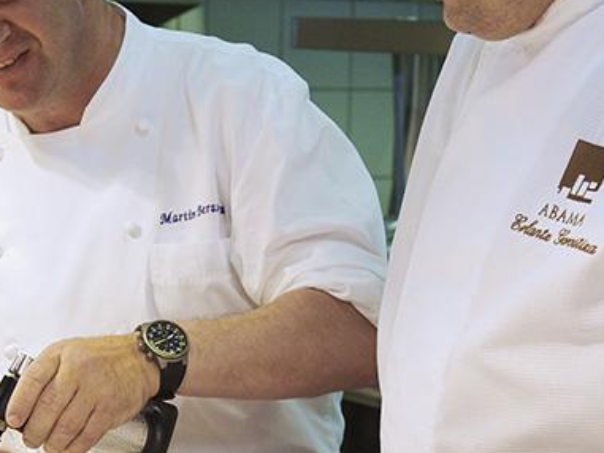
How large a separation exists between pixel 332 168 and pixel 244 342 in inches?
10.3

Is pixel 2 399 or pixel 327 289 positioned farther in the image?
pixel 327 289

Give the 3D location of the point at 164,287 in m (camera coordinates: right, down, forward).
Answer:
(-0.16, 0.07, 1.91)

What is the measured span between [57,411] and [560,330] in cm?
49

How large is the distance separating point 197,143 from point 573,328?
2.36 feet

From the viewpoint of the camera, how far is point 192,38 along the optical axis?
203 centimetres

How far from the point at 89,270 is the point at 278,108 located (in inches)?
11.4

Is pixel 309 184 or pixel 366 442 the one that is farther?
pixel 366 442

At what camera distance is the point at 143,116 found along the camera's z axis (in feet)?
6.39

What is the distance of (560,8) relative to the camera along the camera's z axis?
1.43 meters

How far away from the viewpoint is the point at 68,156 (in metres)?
1.96

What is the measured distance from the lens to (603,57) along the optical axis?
138 cm

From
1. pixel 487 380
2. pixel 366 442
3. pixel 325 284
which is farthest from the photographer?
pixel 366 442

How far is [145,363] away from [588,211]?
517 mm

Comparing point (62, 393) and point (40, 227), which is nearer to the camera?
point (62, 393)

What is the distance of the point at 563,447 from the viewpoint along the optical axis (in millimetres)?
1360

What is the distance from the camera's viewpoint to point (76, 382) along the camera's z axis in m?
1.56

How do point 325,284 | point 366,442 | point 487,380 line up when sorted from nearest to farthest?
point 487,380, point 325,284, point 366,442

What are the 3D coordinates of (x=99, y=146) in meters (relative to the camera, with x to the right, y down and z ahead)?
(-0.24, -0.09, 1.95)

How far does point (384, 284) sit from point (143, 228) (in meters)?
0.33

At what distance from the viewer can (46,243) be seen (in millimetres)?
1941

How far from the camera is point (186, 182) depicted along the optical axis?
194cm

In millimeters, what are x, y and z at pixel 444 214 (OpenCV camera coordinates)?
(127, -11, 1492)
